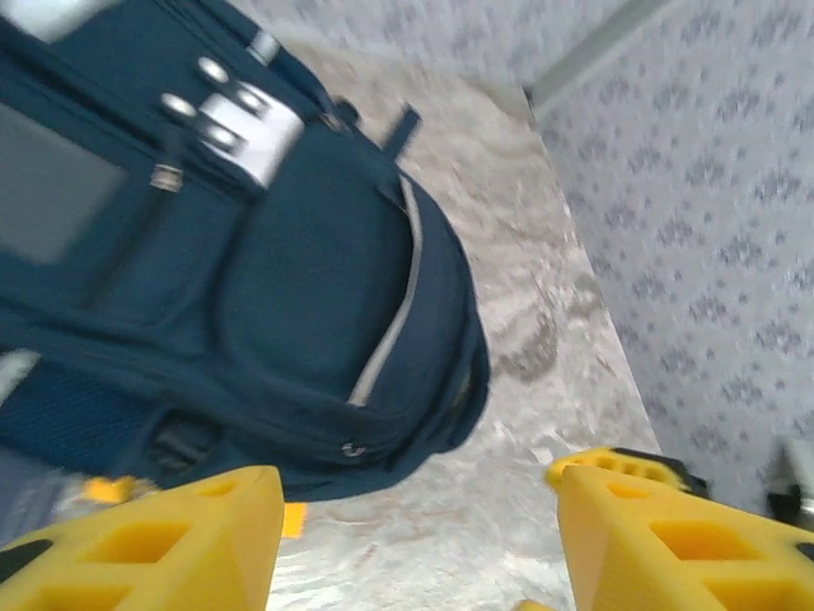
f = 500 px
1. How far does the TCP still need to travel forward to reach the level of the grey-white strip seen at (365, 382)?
0.21 metres
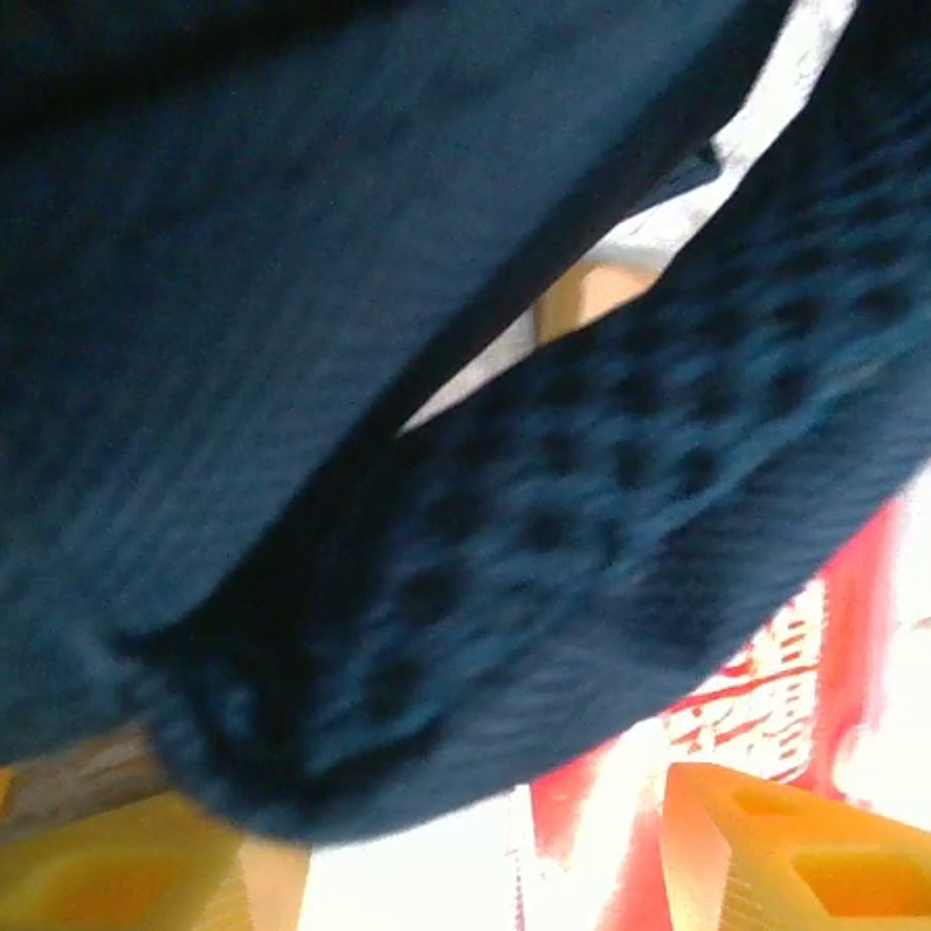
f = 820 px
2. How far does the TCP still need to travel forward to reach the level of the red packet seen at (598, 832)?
0.02 metres
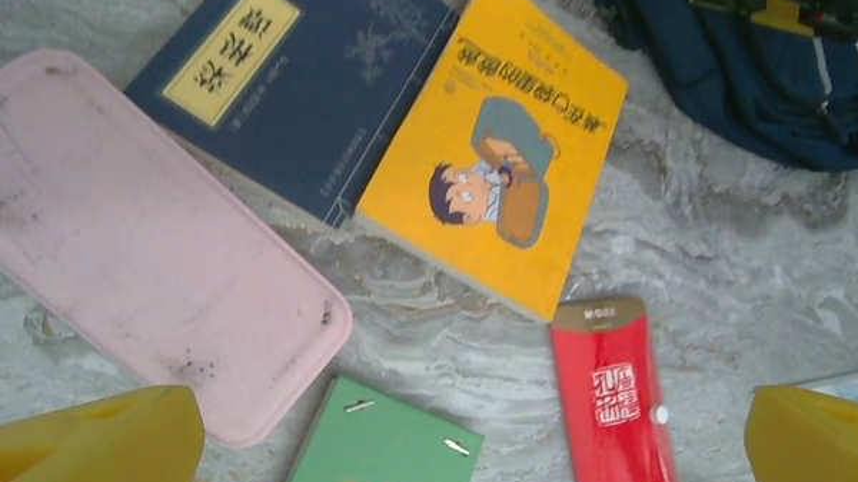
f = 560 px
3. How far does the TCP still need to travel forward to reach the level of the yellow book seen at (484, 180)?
0.27 metres
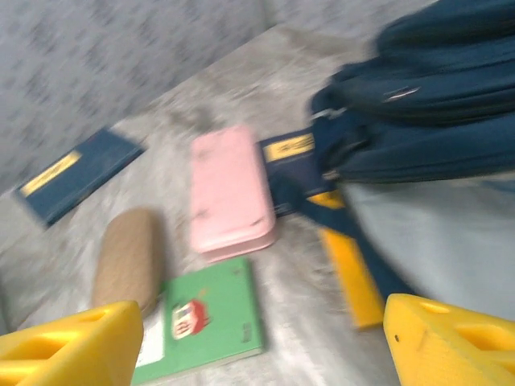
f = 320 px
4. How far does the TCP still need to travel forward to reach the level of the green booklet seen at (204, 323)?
0.14 metres
